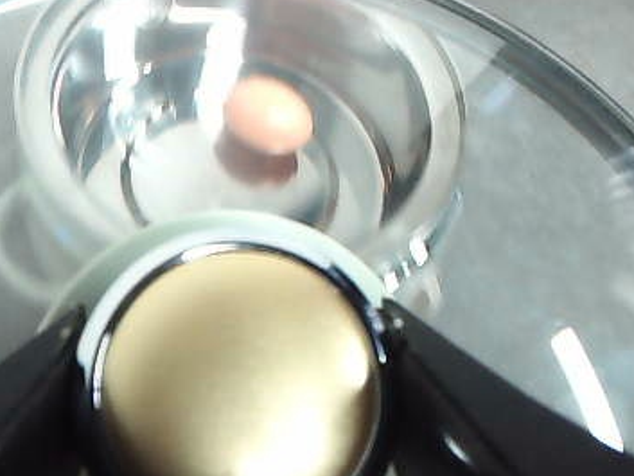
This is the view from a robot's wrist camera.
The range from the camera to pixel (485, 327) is 51 centimeters.
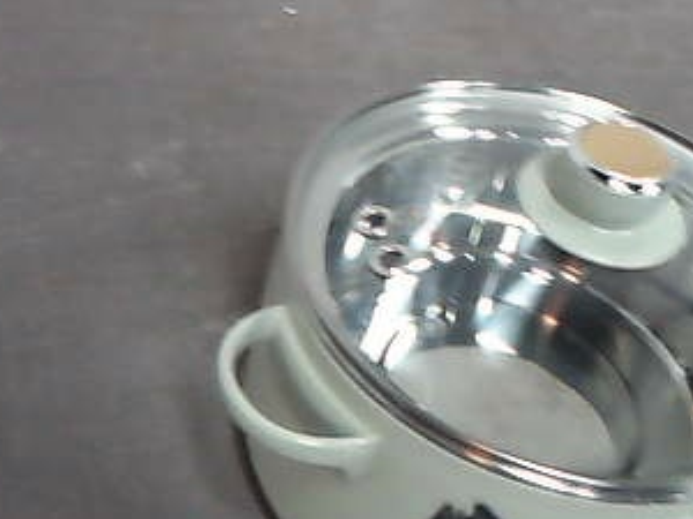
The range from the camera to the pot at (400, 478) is 36 centimeters.
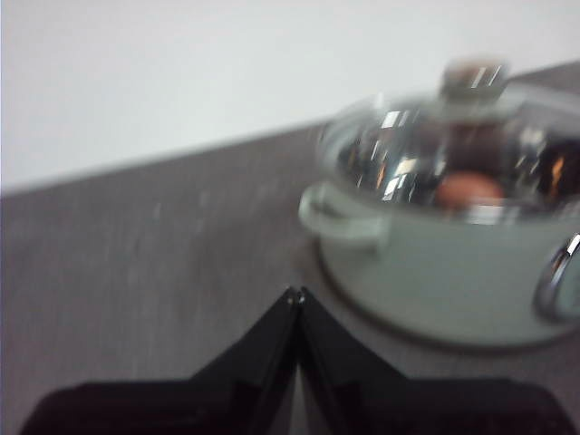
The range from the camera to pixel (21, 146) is 66 centimeters.
